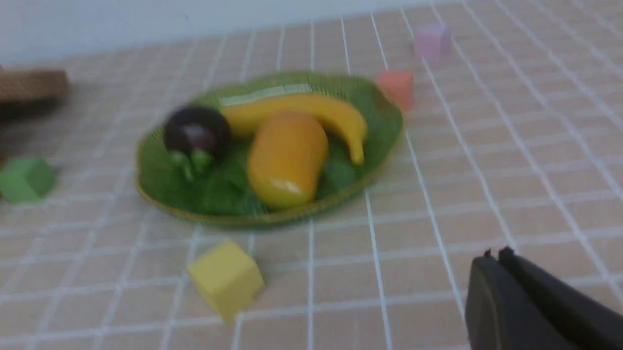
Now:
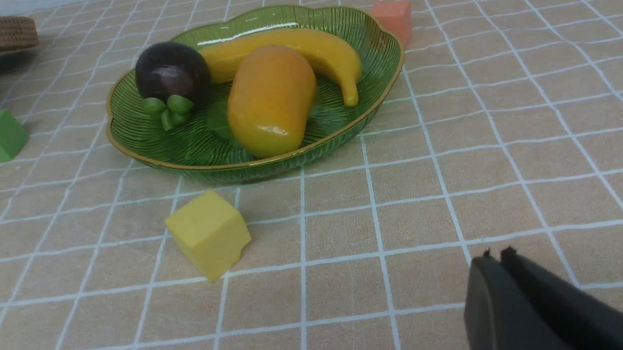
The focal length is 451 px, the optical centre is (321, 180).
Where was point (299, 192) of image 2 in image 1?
[308, 242]
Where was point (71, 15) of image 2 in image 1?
[98, 66]
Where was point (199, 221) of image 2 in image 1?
[219, 266]
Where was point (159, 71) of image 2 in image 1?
[185, 129]
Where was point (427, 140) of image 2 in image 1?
[426, 198]
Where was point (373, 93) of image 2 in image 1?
[377, 155]
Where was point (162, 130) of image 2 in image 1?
[184, 181]
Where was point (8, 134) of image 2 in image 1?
[40, 177]
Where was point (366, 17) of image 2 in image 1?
[373, 87]
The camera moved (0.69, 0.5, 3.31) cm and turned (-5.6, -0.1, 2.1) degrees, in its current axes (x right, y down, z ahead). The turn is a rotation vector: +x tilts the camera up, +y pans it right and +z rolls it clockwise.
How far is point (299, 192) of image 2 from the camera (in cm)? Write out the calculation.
Same point in image 1: (308, 242)
Lens distortion: small
Corrected for the turn = (308, 242) rotated by (5.6, 0.1, -2.1) degrees = (310, 198)
Shift in x = 310 - 299 = 11 px
Pixels from centre = 310 - 321 = -11 px
Depth = (focal length * move right - pixels from centre * move ahead) / shift = (451 * 0.69 - (-11) * 3.31) / 11 = (311.19 - (-36.41)) / 11 = 347.6 / 11 = 31.6 cm
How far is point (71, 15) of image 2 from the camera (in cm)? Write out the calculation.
Same point in image 1: (98, 66)
Lens distortion: small
Corrected for the turn = (98, 66) rotated by (5.6, 0.1, -2.1) degrees = (87, 26)
Shift in x = 87 - 71 = 16 px
Pixels from centre = 87 - 321 = -234 px
Depth = (focal length * move right - pixels from centre * move ahead) / shift = (451 * 0.69 - (-234) * 3.31) / 16 = (311.19 - (-774.54)) / 16 = 1085.73 / 16 = 67.9 cm
